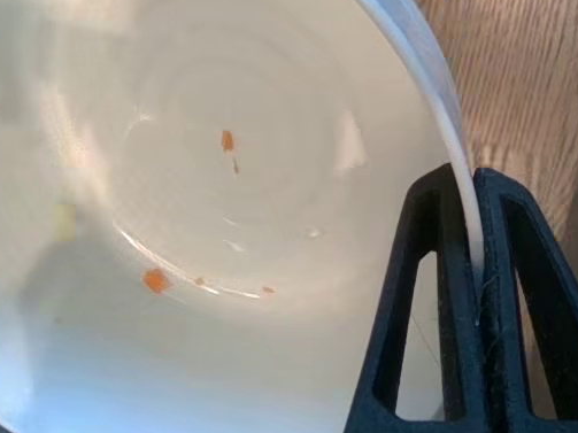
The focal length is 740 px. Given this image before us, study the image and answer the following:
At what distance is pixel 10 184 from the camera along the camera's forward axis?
0.634 ft

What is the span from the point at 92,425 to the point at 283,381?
47mm

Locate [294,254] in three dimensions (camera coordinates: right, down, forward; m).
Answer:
(0.002, 0.010, 0.200)

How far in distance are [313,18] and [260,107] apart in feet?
0.092

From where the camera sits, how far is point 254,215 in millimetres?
198

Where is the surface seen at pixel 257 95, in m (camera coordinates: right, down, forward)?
(-0.007, -0.029, 0.181)

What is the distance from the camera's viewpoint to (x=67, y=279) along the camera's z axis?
20.2 centimetres

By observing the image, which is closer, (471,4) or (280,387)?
(280,387)

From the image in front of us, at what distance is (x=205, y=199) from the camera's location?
20.0 cm

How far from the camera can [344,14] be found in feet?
0.520

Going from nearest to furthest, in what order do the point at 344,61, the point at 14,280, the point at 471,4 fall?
1. the point at 344,61
2. the point at 14,280
3. the point at 471,4

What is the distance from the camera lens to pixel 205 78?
183mm

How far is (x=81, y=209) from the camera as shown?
204 millimetres

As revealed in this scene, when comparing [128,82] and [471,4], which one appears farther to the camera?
[471,4]

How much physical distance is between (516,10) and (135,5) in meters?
0.469

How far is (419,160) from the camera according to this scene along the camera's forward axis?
167 millimetres

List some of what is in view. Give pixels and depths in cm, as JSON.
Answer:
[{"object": "dish", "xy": [97, 146], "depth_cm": 19.9}]
